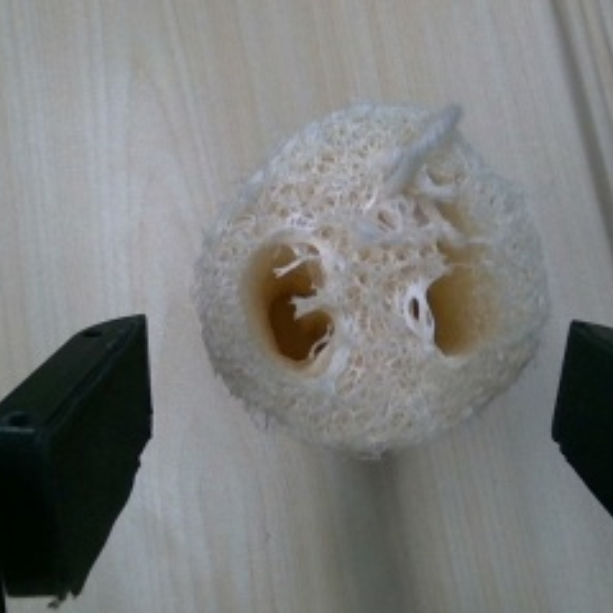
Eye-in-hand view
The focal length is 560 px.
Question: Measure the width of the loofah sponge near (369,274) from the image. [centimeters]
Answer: approximately 6.2cm

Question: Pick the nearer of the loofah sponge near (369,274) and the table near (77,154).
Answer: the loofah sponge

